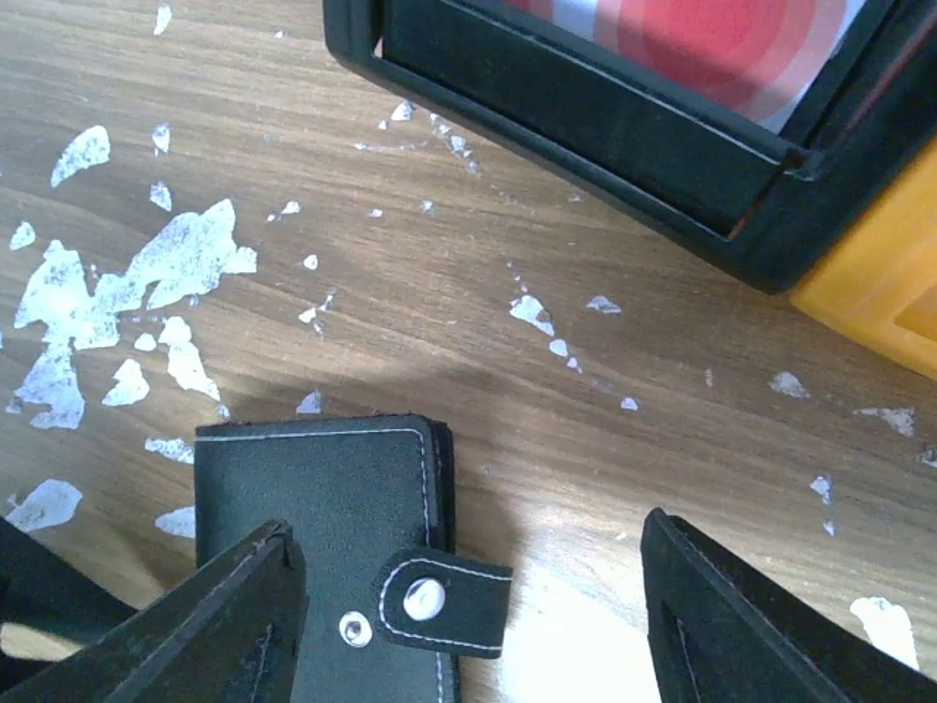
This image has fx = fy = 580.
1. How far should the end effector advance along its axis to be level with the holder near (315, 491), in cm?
Around 4.4 centimetres to go.
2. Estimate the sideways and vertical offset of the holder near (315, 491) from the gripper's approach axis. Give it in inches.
Move 1.6 inches to the left and 0.9 inches down.
